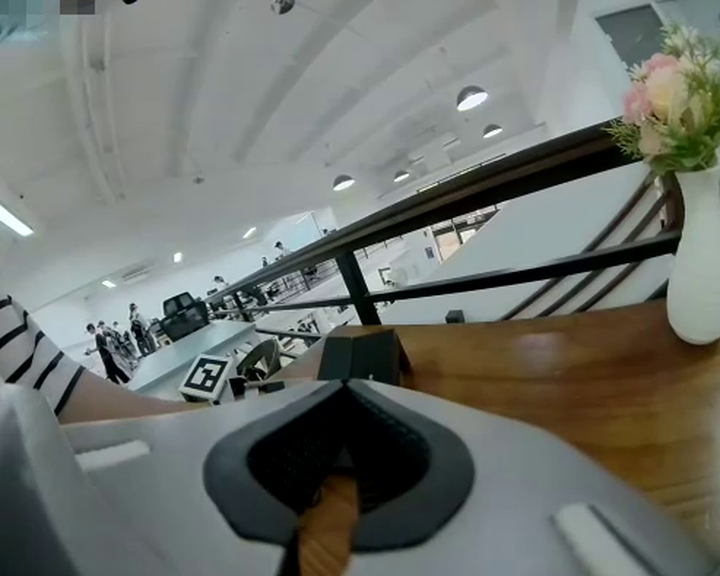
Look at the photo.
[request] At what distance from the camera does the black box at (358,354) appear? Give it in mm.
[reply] About 361 millimetres
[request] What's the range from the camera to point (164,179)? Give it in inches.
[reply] About 143.7 inches
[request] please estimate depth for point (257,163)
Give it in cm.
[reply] About 475.8 centimetres
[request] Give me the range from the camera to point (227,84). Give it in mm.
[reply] About 2317 millimetres
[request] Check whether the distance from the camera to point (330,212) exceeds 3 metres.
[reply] Yes
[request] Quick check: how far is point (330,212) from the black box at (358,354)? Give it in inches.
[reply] About 253.5 inches
